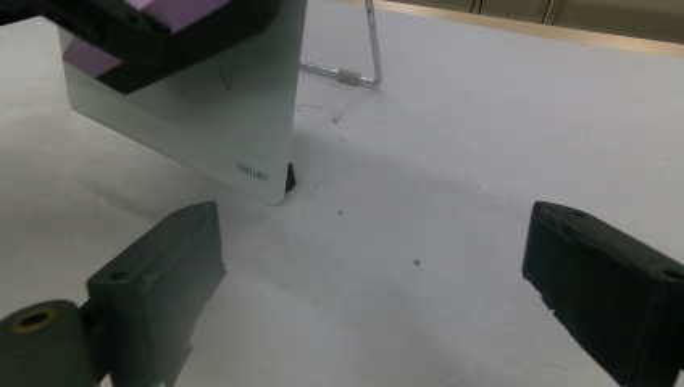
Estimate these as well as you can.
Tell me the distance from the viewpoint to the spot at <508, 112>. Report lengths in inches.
9.5 in
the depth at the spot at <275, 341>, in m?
0.132 m
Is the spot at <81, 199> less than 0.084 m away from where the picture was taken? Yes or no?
No
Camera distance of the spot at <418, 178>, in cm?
19.7 cm
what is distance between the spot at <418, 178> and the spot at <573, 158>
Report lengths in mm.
94 mm
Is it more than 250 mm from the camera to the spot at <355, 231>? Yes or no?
No
